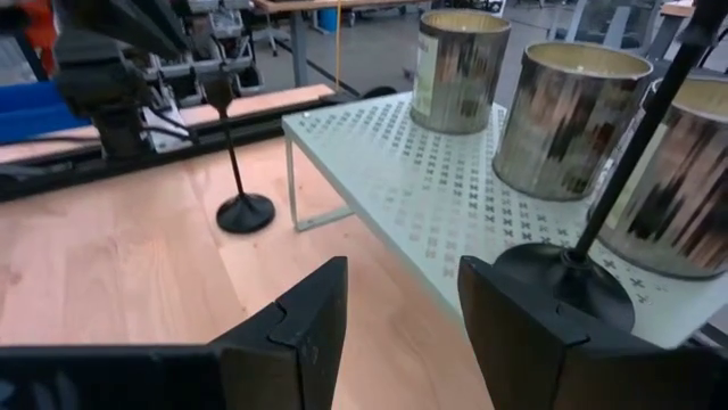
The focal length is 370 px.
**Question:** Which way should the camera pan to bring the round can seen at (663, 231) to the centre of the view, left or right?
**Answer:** right

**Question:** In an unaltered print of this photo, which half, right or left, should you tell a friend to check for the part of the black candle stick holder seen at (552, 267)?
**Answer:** right

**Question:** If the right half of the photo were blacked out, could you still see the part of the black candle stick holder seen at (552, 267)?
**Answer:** no

